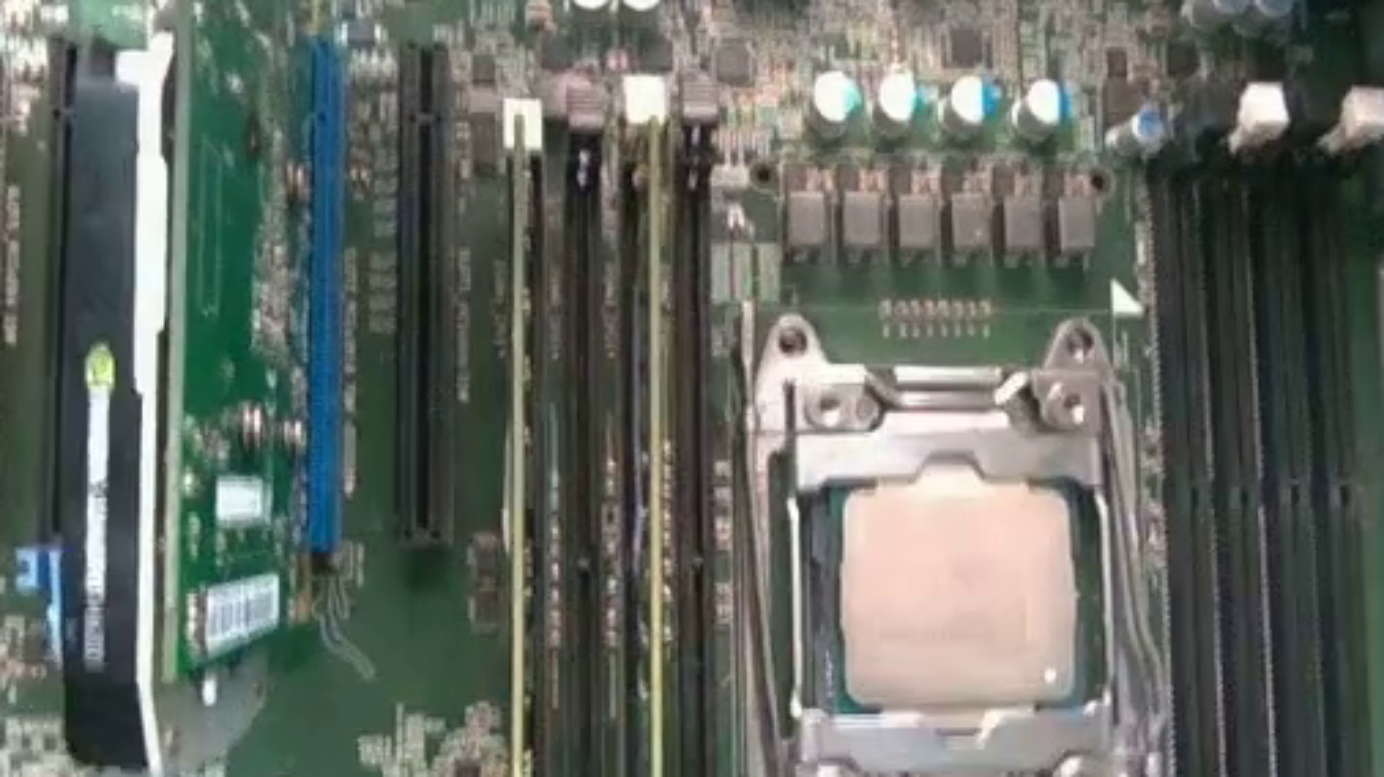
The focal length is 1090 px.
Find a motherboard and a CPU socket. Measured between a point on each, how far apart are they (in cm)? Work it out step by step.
Motherboard: pixel (526, 367), depth ≈ 19.8 cm
CPU socket: pixel (953, 666), depth ≈ 19.5 cm
Offset across the image ≈ 9.4 cm
Depth offset = 19.8 - 19.5 = 0.3 cm
Total distance = √(offset across the image² + depth offset²) = √(9.4² + 0.3²) = 9.4 cm
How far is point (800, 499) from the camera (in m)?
0.197
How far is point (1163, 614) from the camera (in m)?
0.207
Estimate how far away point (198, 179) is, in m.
0.132
